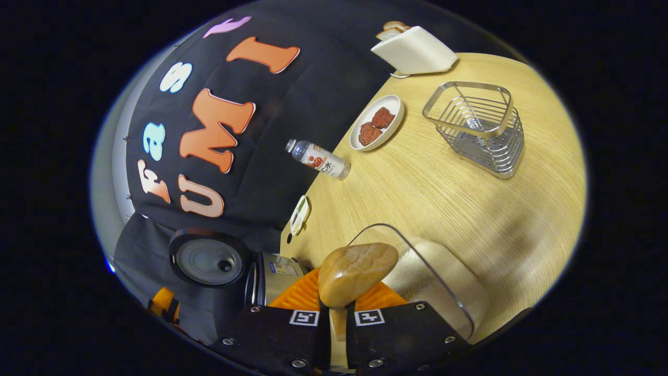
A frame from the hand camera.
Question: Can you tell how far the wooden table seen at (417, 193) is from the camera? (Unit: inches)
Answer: 9.8 inches

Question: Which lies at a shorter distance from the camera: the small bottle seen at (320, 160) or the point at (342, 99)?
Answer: The small bottle seen at (320, 160)

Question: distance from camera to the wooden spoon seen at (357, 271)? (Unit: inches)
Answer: 3.1 inches

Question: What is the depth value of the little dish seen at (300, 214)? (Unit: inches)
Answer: 25.9 inches

